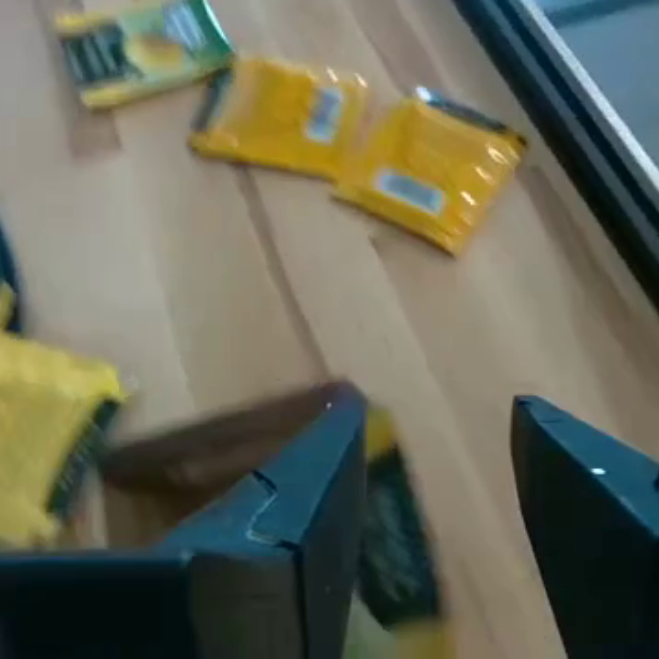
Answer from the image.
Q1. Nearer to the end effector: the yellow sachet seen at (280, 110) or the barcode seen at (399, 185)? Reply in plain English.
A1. When the barcode seen at (399, 185) and the yellow sachet seen at (280, 110) are compared by distance to the fingertips, the closer is the barcode.

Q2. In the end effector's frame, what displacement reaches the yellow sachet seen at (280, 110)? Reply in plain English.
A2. Using the gripper's own axes, the move from the fingertips to the yellow sachet seen at (280, 110) is 6.3 cm to the left, 5.2 cm up and 20.0 cm forward.

